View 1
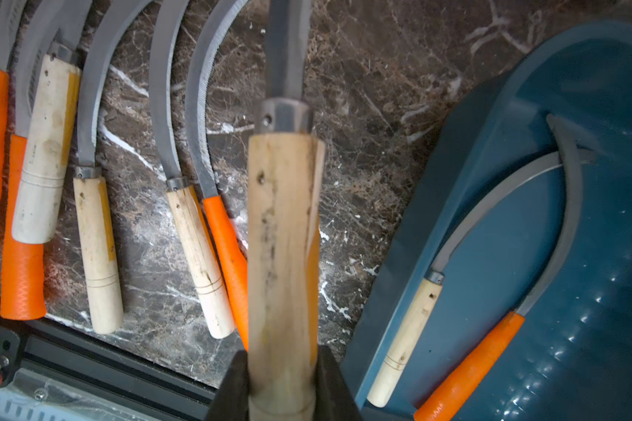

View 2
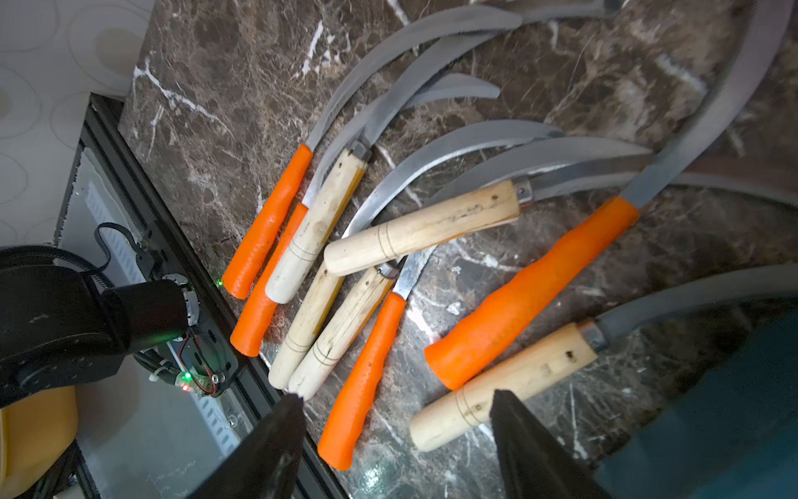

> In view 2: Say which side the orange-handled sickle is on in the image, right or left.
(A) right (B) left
(B)
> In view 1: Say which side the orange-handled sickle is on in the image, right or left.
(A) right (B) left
(B)
